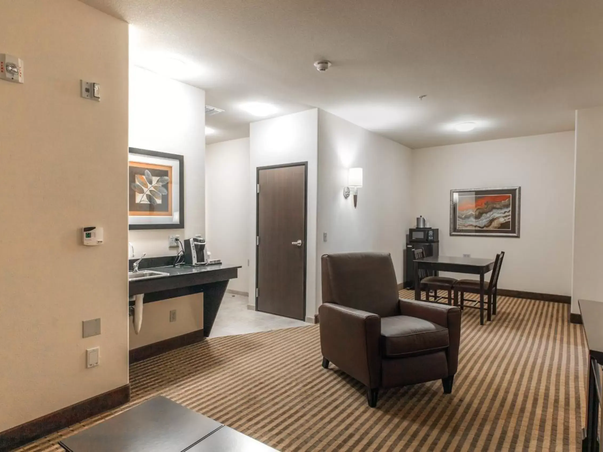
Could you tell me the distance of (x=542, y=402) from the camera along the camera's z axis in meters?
2.51

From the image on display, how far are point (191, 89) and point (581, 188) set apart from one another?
15.1 feet

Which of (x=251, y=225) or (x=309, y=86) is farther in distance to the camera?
(x=251, y=225)

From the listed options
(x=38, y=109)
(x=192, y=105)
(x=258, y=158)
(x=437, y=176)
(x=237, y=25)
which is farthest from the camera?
(x=437, y=176)

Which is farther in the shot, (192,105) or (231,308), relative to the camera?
(231,308)

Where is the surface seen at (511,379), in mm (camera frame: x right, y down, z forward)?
(1663, 1216, 2882)

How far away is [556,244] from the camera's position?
18.7ft

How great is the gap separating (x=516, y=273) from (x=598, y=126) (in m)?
2.62

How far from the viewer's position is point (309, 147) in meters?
4.48

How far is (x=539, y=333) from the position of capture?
408 cm

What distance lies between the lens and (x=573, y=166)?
5.45 metres

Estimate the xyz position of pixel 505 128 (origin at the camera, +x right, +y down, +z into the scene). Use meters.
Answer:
(3.06, -1.46, 5.46)

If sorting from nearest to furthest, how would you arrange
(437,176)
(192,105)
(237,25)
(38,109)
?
1. (38,109)
2. (237,25)
3. (192,105)
4. (437,176)

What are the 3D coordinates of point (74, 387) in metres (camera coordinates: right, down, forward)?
(-1.40, 1.00, 2.21)

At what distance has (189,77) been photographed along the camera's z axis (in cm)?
344

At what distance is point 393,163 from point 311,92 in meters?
2.89

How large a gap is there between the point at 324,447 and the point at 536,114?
4749 mm

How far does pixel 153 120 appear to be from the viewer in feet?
10.8

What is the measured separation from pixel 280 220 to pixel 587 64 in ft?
11.4

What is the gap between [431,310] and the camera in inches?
108

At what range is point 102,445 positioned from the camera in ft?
4.67

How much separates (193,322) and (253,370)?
0.98 meters

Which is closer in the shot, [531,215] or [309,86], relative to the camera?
[309,86]
